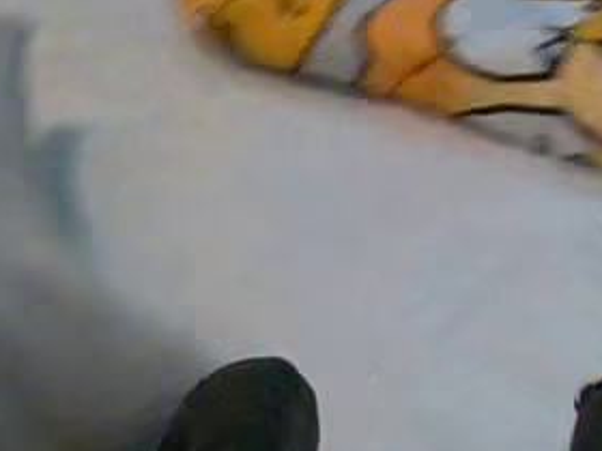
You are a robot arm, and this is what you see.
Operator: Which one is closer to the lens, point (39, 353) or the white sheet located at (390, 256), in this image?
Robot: Point (39, 353)
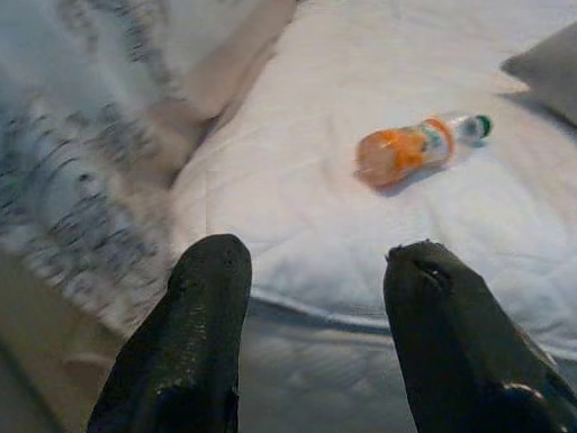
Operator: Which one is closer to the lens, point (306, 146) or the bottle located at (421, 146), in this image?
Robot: The bottle located at (421, 146)
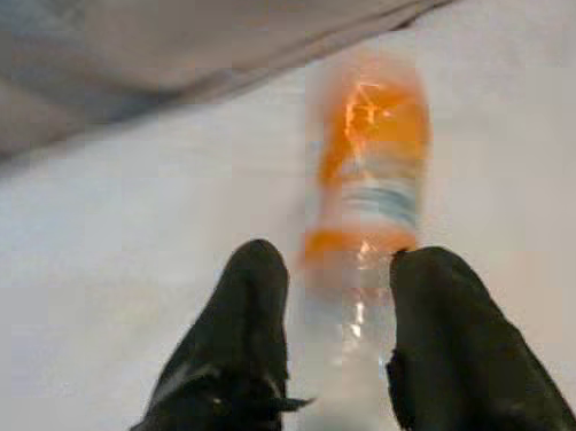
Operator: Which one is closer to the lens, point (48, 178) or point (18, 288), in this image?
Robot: Point (18, 288)
